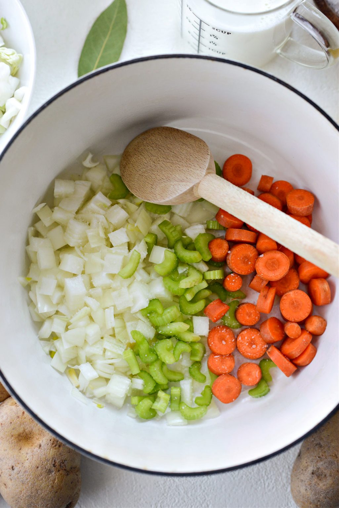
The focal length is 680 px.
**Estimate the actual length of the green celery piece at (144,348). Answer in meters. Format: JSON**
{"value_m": 0.025}

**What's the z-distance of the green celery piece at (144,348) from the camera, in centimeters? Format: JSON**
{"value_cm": 44.9}

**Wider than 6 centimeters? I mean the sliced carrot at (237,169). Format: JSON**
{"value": false}

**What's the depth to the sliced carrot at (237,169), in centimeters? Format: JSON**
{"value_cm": 46.9}

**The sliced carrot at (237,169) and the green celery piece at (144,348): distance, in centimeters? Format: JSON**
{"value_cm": 13.8}

